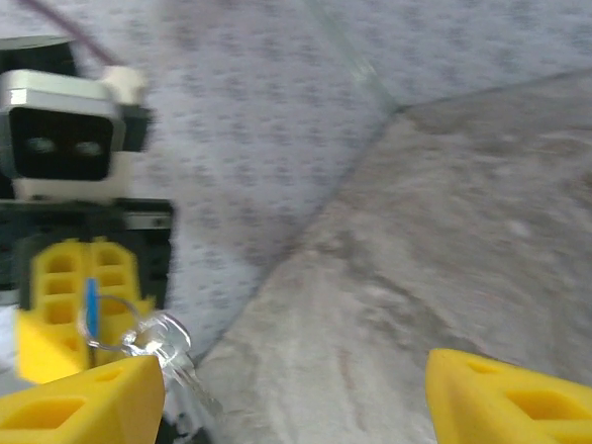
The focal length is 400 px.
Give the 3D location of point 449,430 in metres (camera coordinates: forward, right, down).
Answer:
(0.082, 0.032, 0.043)

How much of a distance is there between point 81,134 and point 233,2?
0.72 meters

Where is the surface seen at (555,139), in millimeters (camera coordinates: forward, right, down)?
(503, 330, -106)

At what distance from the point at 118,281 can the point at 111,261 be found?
1.2 cm

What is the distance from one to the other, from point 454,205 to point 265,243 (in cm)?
42.9

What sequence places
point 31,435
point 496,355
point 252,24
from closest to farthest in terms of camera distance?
point 31,435 → point 496,355 → point 252,24

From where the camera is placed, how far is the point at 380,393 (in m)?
0.44

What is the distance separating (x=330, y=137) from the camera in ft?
2.95

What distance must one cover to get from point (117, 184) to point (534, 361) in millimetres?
363

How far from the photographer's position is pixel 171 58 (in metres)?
0.74

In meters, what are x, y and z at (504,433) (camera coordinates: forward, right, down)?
(0.061, 0.032, 0.033)

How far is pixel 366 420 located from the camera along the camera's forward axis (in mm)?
426

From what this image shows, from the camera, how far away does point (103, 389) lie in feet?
0.24

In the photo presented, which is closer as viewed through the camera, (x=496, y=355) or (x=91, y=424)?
(x=91, y=424)

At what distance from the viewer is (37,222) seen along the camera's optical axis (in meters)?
0.18

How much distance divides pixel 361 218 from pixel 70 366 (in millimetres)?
601

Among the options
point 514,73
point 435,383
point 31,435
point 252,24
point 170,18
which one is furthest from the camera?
point 252,24

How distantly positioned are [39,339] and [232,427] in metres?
0.50

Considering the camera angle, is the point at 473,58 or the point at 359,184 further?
the point at 359,184

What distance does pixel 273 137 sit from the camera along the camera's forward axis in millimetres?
841

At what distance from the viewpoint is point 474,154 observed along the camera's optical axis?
1.974ft

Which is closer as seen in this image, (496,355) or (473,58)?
(496,355)

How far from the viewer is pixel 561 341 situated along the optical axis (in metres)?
0.34
